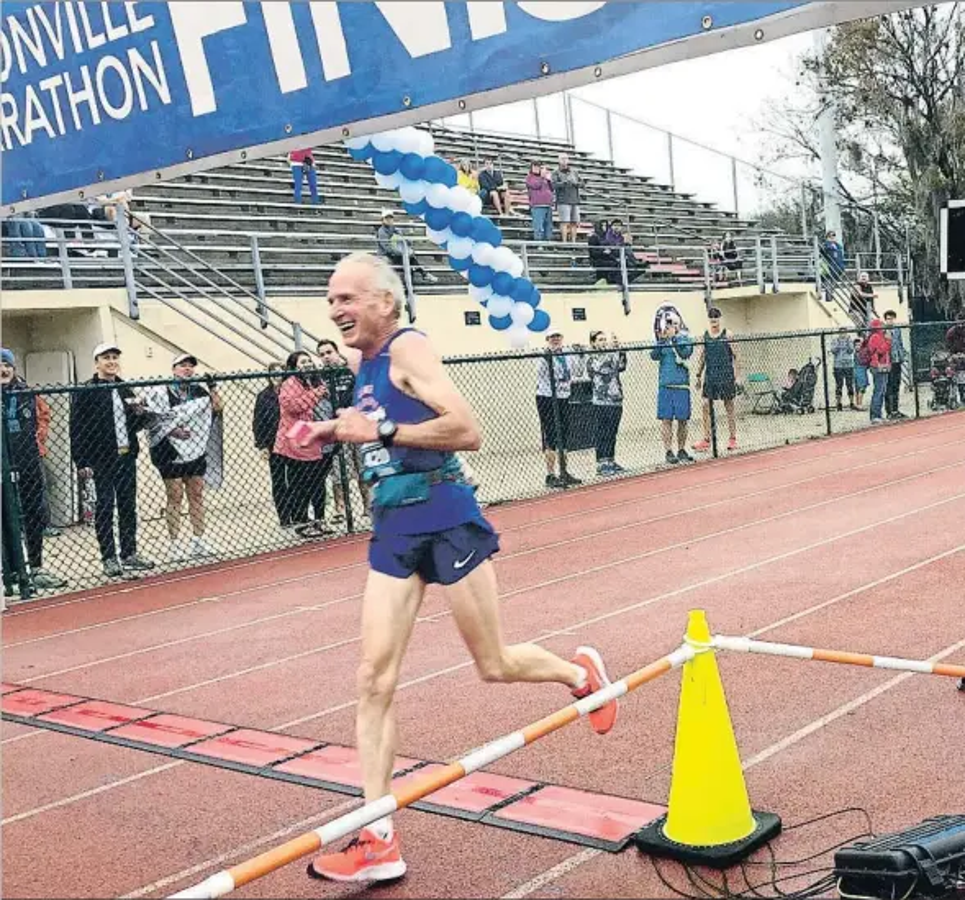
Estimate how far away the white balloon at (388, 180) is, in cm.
960.9
